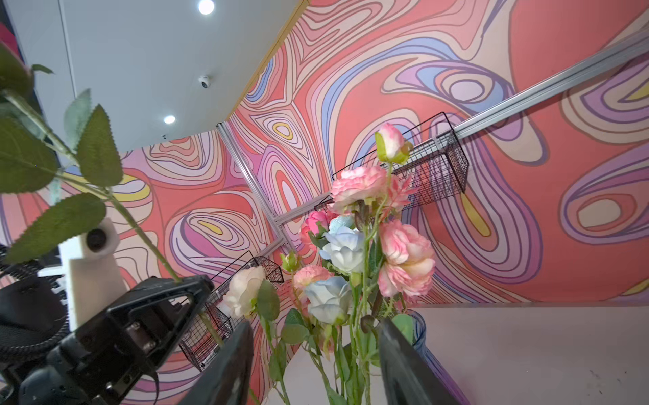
Give your best guess for how wide the bright pink rose located at [361, 183] is.
[a] 2.1 inches
[b] 1.2 inches
[b]
Please tell me the depth of the bright pink rose located at [361, 183] as seen from the camera.
[a] 8.8 inches
[b] 4.9 inches
[c] 2.8 inches
[a]
What length does the bright pink rose located at [361, 183] have?
[a] 1.3 inches
[b] 2.3 inches
[b]
